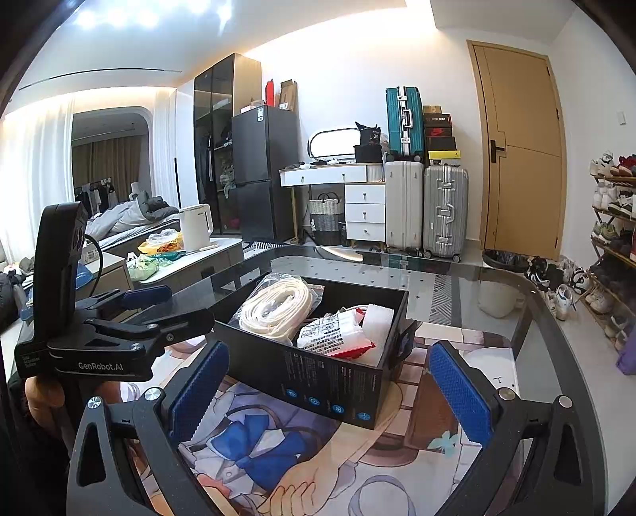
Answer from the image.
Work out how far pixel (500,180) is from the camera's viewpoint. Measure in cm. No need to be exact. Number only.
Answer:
173
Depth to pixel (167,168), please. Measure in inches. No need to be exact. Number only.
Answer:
106
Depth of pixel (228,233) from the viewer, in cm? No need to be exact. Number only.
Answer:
281
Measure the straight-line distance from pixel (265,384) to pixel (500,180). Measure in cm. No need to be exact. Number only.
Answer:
244
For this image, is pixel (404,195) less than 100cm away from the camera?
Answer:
No.
